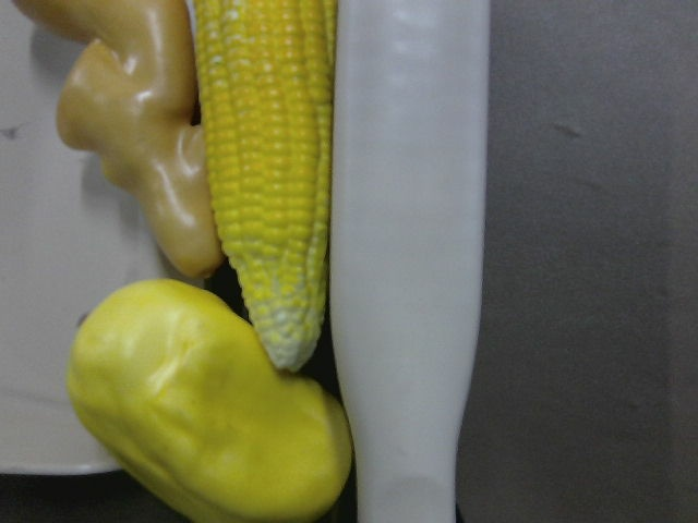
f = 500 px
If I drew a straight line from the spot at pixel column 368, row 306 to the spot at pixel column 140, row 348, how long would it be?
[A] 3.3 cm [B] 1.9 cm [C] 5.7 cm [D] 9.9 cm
[C]
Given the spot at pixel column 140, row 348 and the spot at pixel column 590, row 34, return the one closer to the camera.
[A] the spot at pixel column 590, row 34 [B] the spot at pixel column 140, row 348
[B]
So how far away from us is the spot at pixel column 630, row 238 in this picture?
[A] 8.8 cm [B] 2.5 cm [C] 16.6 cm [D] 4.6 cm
[C]
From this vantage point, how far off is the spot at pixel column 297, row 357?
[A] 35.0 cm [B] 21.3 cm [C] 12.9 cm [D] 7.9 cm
[C]
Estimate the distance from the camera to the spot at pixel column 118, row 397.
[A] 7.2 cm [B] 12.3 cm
[B]
